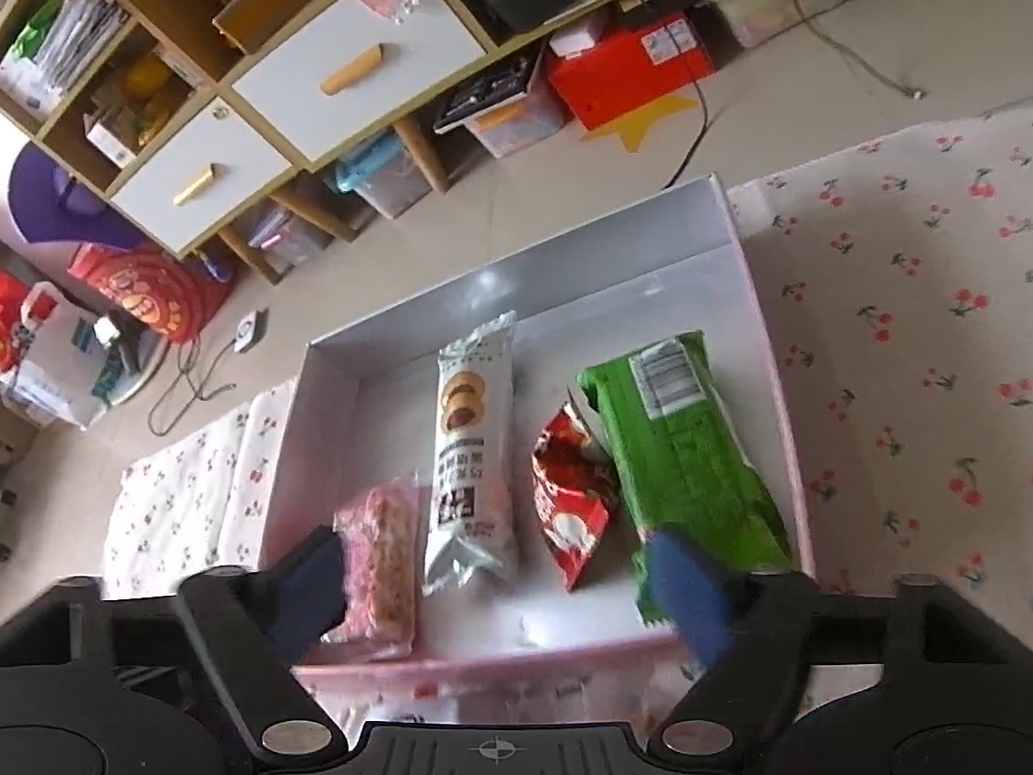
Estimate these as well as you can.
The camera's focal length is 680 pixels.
### Relative to the camera, where is the barcode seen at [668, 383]? Axes are x right, y up, z backward; units are centimetres.
[6.0, -0.4, -24.1]

